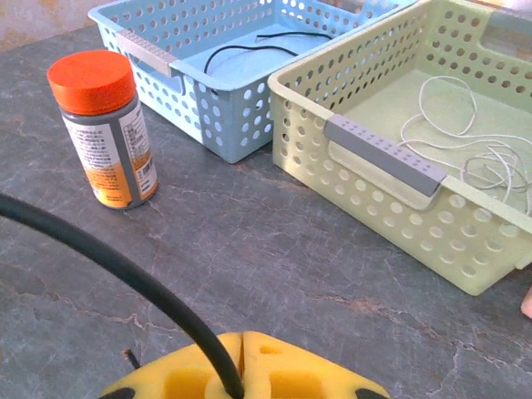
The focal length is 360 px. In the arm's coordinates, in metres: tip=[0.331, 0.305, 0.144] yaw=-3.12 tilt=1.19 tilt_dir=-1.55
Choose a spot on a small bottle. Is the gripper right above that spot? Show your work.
Small bottle: at (91, 82)
Going straight down, the gripper lands: below the image
Error right in the image: about -0.093 m
Error up in the image: about 0.166 m
Image right, in the arm's axes = (cos(yaw), sin(yaw)) = (cos(-3.12), sin(-3.12)) = (-1.000, -0.022)
Image up, in the arm's axes = (-sin(yaw), cos(yaw)) = (0.022, -1.000)
Move = error right * image right + error up * image up = -0.093 * (-1.000, -0.022) + 0.166 * (0.022, -1.000) = (0.097, -0.164) m
Goal = tip + move = (0.331, 0.305) + (0.097, -0.164) = (0.428, 0.141) m
Length of the move = sqrt(0.097^2 + (-0.164)^2) = 0.191 m
Lined up (within 0.02 m)? 0.191 >= 0.02, so no
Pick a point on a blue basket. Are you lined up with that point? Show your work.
Blue basket: at (168, 38)
Going straight down, the gripper lands: below the image
Error right in the image: about -0.091 m
Error up in the image: about 0.401 m
Image right, in the arm's axes = (cos(yaw), sin(yaw)) = (cos(-3.12), sin(-3.12)) = (-1.000, -0.022)
Image up, in the arm's axes = (-sin(yaw), cos(yaw)) = (0.022, -1.000)
Move = error right * image right + error up * image up = -0.091 * (-1.000, -0.022) + 0.401 * (0.022, -1.000) = (0.100, -0.399) m
Goal = tip + move = (0.331, 0.305) + (0.100, -0.399) = (0.431, -0.094) m
Length of the move = sqrt(0.100^2 + (-0.399)^2) = 0.411 m
Lined up (within 0.02 m)? 0.411 >= 0.02, so no
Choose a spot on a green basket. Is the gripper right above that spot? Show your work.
Green basket: at (344, 100)
Going straight down, the gripper lands: below the image
Error right in the image: about 0.101 m
Error up in the image: about 0.295 m
Image right, in the arm's axes = (cos(yaw), sin(yaw)) = (cos(-3.12), sin(-3.12)) = (-1.000, -0.022)
Image up, in the arm's axes = (-sin(yaw), cos(yaw)) = (0.022, -1.000)
Move = error right * image right + error up * image up = 0.101 * (-1.000, -0.022) + 0.295 * (0.022, -1.000) = (-0.095, -0.297) m
Goal = tip + move = (0.331, 0.305) + (-0.095, -0.297) = (0.236, 0.008) m
Length of the move = sqrt((-0.095)^2 + (-0.297)^2) = 0.312 m
Lined up (within 0.02 m)? 0.312 >= 0.02, so no
